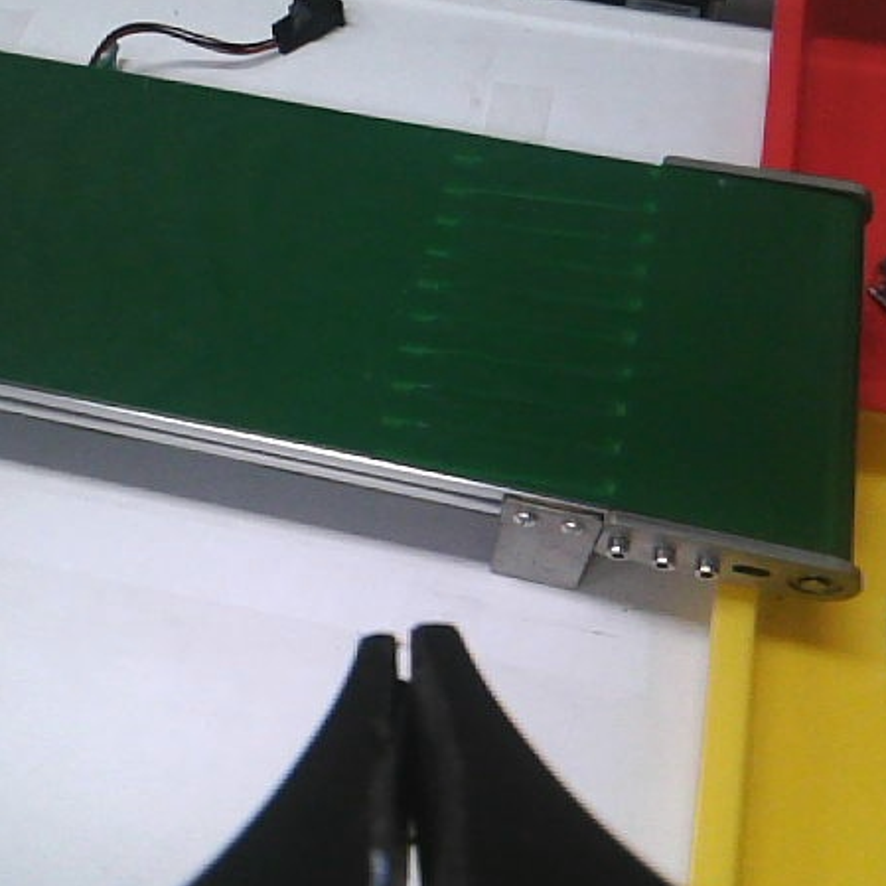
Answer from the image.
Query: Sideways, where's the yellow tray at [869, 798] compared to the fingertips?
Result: right 15.7 cm
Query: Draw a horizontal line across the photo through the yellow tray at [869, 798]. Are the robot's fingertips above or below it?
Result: above
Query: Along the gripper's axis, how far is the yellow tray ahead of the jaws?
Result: approximately 16.6 cm
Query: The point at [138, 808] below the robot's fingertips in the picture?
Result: yes
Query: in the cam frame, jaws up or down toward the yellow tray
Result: down
